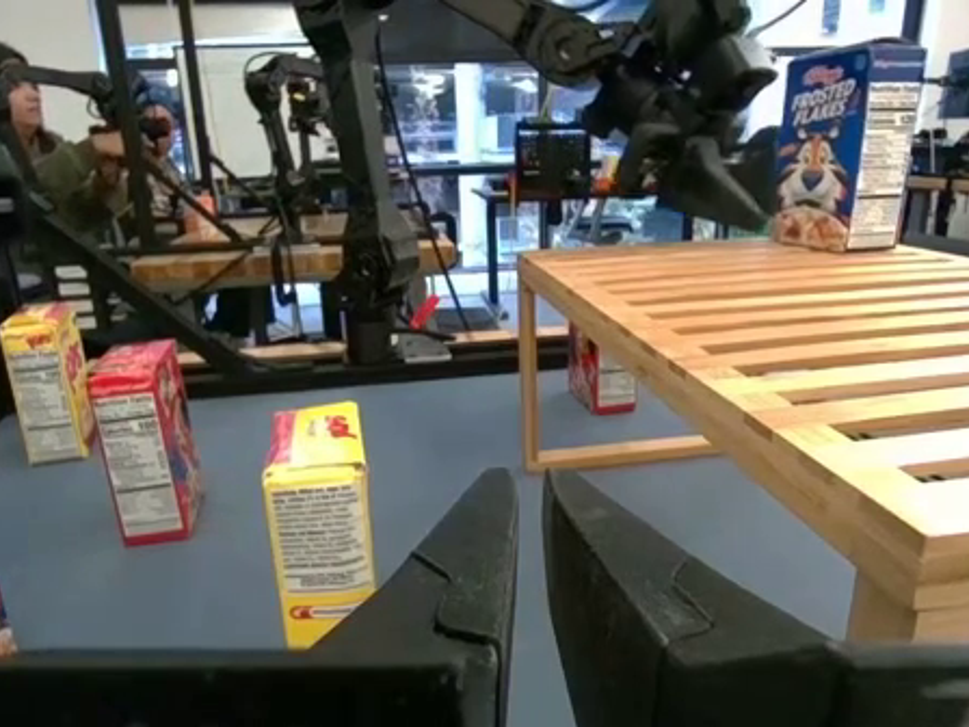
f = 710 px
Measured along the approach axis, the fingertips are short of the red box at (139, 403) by 31 centimetres.
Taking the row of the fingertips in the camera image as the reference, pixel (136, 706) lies below it.
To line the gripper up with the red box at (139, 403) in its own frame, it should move 22 centimetres left and 10 centimetres down.
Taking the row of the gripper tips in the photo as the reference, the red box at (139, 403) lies above it.
